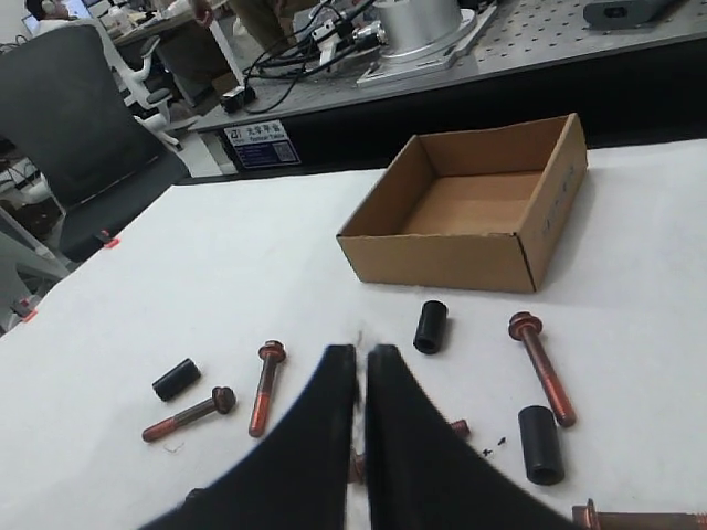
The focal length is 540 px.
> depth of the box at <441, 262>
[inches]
15.1 inches
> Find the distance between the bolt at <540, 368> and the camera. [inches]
11.9 inches
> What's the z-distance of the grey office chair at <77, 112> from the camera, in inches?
73.2 inches
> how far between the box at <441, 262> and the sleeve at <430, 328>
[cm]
5.3 centimeters
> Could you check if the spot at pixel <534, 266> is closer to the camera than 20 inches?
yes
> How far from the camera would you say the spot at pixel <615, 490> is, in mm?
245 millimeters
